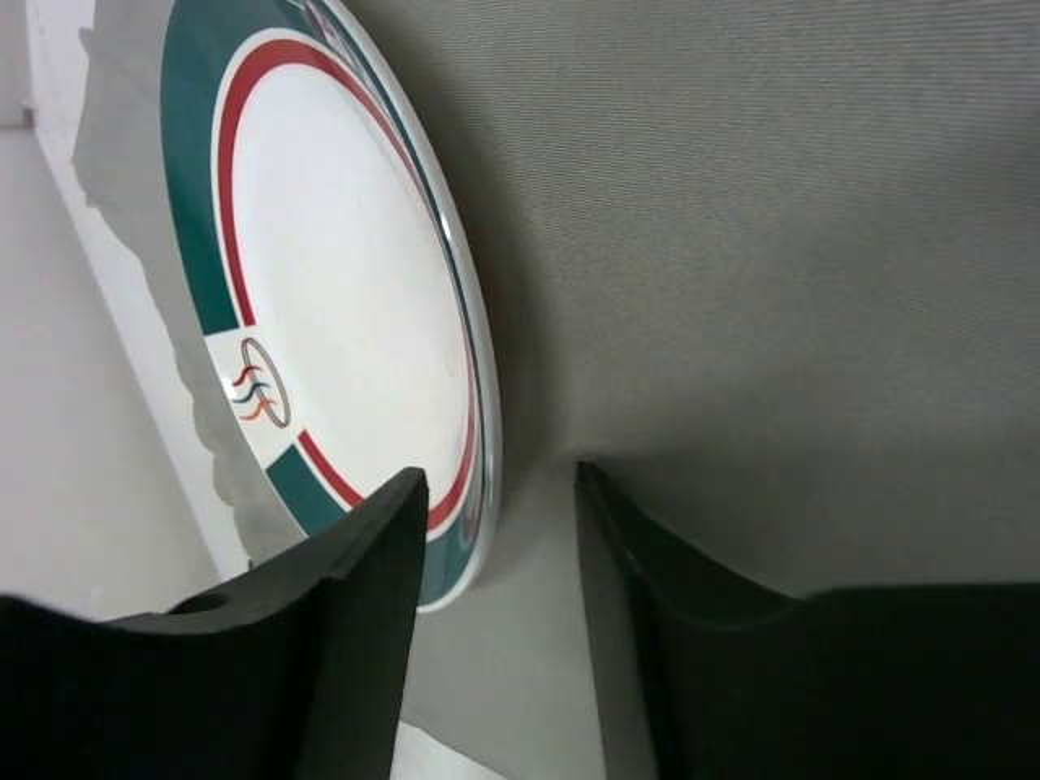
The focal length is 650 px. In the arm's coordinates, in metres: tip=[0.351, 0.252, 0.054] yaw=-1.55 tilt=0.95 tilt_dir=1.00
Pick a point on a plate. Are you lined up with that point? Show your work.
Plate: pixel (343, 277)
Spot straight below the gripper: (500, 477)
Offset right in the picture ≈ -0.086 m
Offset up in the picture ≈ 0.032 m
Picture right, in the arm's axes = (cos(yaw), sin(yaw)) = (cos(-1.55), sin(-1.55)) = (0.021, -1.000)
Picture up, in the arm's axes = (-sin(yaw), cos(yaw)) = (1.000, 0.021)
Move = offset right × picture right + offset up × picture up = -0.086 × (0.021, -1.000) + 0.032 × (1.000, 0.021) = (0.030, 0.087) m
Goal = tip + move = (0.351, 0.252) + (0.030, 0.087) = (0.381, 0.339) m
Length of the move = √(0.030² + 0.087²) = 0.092 m
Lined up (within 0.02 m)? 0.092 ≥ 0.02, so no
